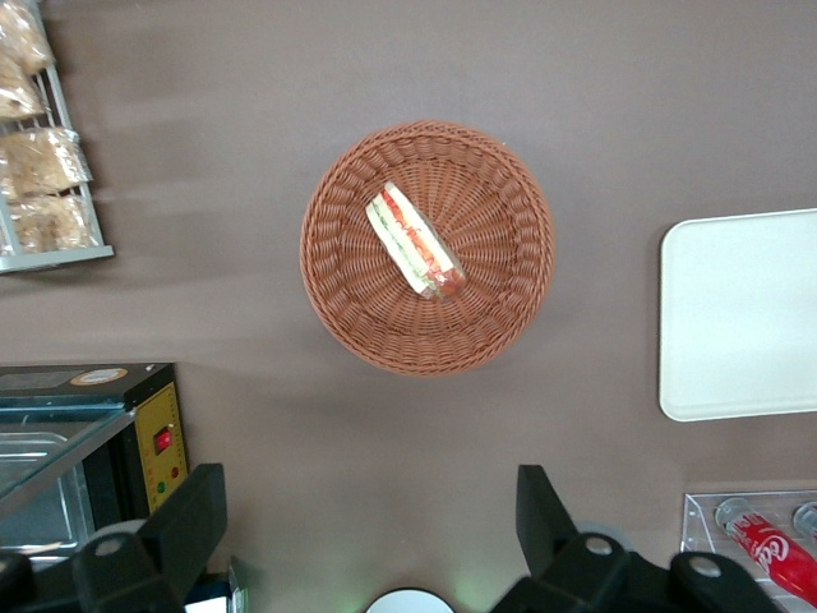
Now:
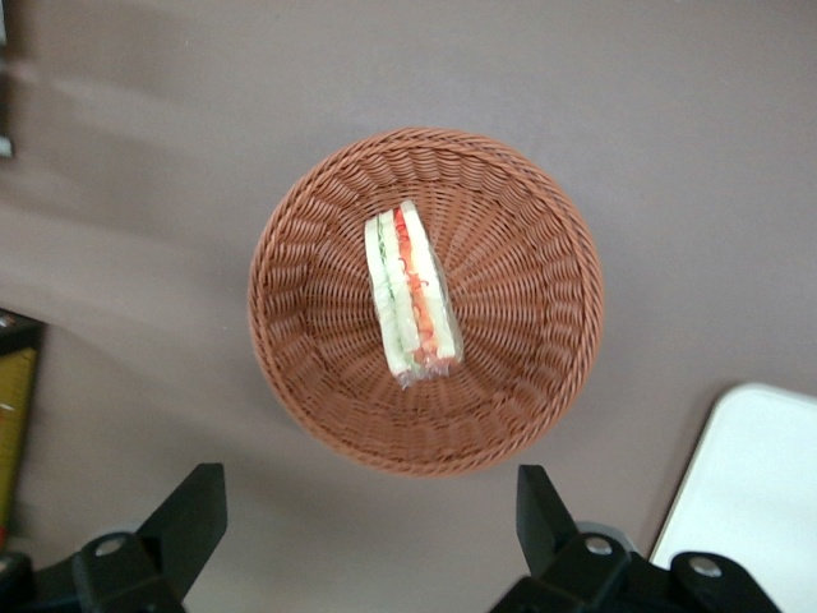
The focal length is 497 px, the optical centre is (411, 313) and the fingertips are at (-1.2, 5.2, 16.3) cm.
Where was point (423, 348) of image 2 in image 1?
[432, 269]
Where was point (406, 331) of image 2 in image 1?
[417, 263]
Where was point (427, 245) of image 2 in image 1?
[412, 206]
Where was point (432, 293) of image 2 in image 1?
[425, 234]
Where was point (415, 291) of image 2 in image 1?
[414, 238]
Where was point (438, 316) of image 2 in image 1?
[434, 246]
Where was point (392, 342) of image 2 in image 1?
[410, 273]
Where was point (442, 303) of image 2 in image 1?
[434, 239]
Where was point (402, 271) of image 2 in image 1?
[401, 228]
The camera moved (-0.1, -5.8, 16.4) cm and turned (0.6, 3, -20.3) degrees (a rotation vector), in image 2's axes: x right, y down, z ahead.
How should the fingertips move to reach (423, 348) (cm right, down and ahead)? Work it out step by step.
Match in image 1: (432, 269)
Lens distortion: small
Corrected for the turn = (432, 269) rotated by (-0.6, -3, 20.3) degrees = (420, 280)
Parallax in y = 280 − 348 = -68 px
Pixels from centre = 280 − 313 = -33 px
Depth = (focal length × move down − pixels from centre × move ahead) ÷ parallax = (497 × (-5.8) − (-33) × 16.4) ÷ (-68) = (-2882.6 − (-541.2)) ÷ (-68) = -2341.4 ÷ (-68) = 34.4 cm
Right of the camera = (x − centre x) × depth ÷ focal length = (423 − 411) × 34.4 ÷ 497 = 0.8 cm
Down from the camera = (y − centre y) × depth ÷ focal length = (348 − 313) × 34.4 ÷ 497 = 2.4 cm
Offset = (right, down, depth) − fingertips = (0.8, 2.4, 34.4) − (-1.2, 5.2, 16.3) = (2.0, -2.8, 18.1) cm
Would closing now pinch that exact spot? no
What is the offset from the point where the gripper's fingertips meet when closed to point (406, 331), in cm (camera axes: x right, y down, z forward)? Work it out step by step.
Match in image 1: (417, 263)
Lens distortion: small
Corrected for the turn = (417, 263) rotated by (-0.6, -3, 20.3) degrees = (408, 269)
Parallax in y = 269 − 331 = -62 px
Pixels from centre = 269 − 313 = -44 px
Depth = (focal length × move down − pixels from centre × move ahead) ÷ parallax = (497 × (-5.8) − (-44) × 16.4) ÷ (-62) = (-2882.6 − (-721.6)) ÷ (-62) = -2161 ÷ (-62) = 34.9 cm
Right of the camera = (x − centre x) × depth ÷ focal length = (406 − 411) × 34.9 ÷ 497 = -0.4 cm
Down from the camera = (y − centre y) × depth ÷ focal length = (331 − 313) × 34.9 ÷ 497 = 1.3 cm
Offset = (right, down, depth) − fingertips = (-0.4, 1.3, 34.9) − (-1.2, 5.2, 16.3) = (0.8, -3.9, 18.6) cm
Would closing now pinch that exact spot? no
